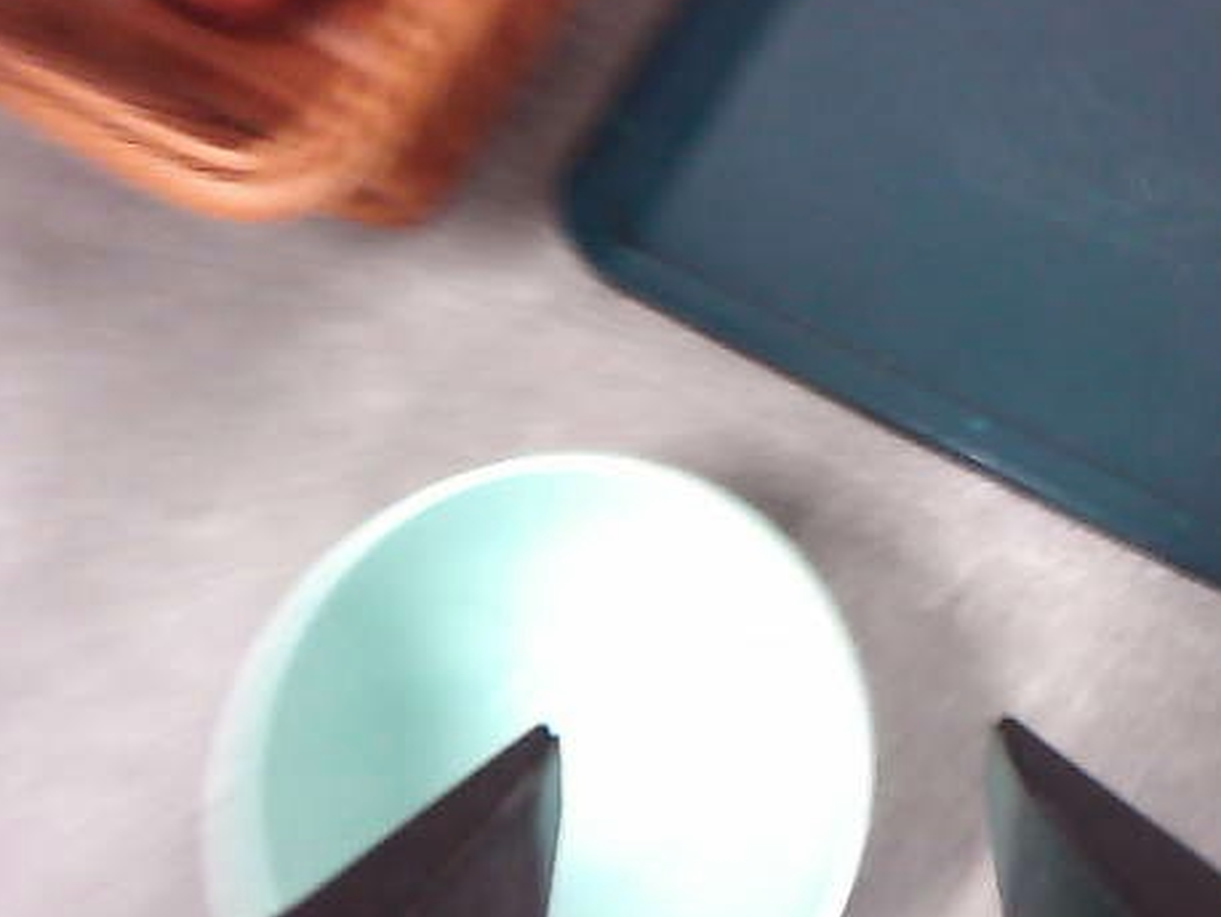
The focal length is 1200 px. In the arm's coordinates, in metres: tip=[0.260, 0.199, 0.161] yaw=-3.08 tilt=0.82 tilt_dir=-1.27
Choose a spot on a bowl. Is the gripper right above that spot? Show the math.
Bowl: at (667, 745)
Spot straight below the gripper: (931, 884)
Gap right in the picture ~ -0.056 m
Gap up in the picture ~ 0.030 m
Picture right, in the arm's axes = (cos(yaw), sin(yaw)) = (cos(-3.08), sin(-3.08)) = (-0.998, -0.062)
Picture up, in the arm's axes = (-sin(yaw), cos(yaw)) = (0.062, -0.998)
Move = gap right * picture right + gap up * picture up = -0.056 * (-0.998, -0.062) + 0.030 * (0.062, -0.998) = (0.058, -0.026) m
New position = tip + move = (0.260, 0.199) + (0.058, -0.026) = (0.318, 0.173) m
Distance to move = sqrt(0.058**2 + (-0.026)**2) = 0.064 m
Lined up (within 0.02 m)? 0.064 >= 0.02, so no
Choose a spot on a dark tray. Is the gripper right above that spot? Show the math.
Dark tray: at (1147, 238)
Spot straight below the gripper: (931, 884)
Gap right in the picture ~ 0.058 m
Gap up in the picture ~ 0.140 m
Picture right, in the arm's axes = (cos(yaw), sin(yaw)) = (cos(-3.08), sin(-3.08)) = (-0.998, -0.062)
Picture up, in the arm's axes = (-sin(yaw), cos(yaw)) = (0.062, -0.998)
Move = gap right * picture right + gap up * picture up = 0.058 * (-0.998, -0.062) + 0.140 * (0.062, -0.998) = (-0.049, -0.143) m
New position = tip + move = (0.260, 0.199) + (-0.049, -0.143) = (0.211, 0.056) m
Distance to move = sqrt((-0.049)**2 + (-0.143)**2) = 0.151 m
Lined up (within 0.02 m)? 0.151 >= 0.02, so no
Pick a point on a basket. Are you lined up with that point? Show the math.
Basket: at (294, 78)
Spot straight below the gripper: (931, 884)
Gap right in the picture ~ -0.163 m
Gap up in the picture ~ 0.212 m
Picture right, in the arm's axes = (cos(yaw), sin(yaw)) = (cos(-3.08), sin(-3.08)) = (-0.998, -0.062)
Picture up, in the arm's axes = (-sin(yaw), cos(yaw)) = (0.062, -0.998)
Move = gap right * picture right + gap up * picture up = -0.163 * (-0.998, -0.062) + 0.212 * (0.062, -0.998) = (0.176, -0.201) m
New position = tip + move = (0.260, 0.199) + (0.176, -0.201) = (0.436, -0.002) m
Distance to move = sqrt(0.176**2 + (-0.201)**2) = 0.267 m
Lined up (within 0.02 m)? 0.267 >= 0.02, so no
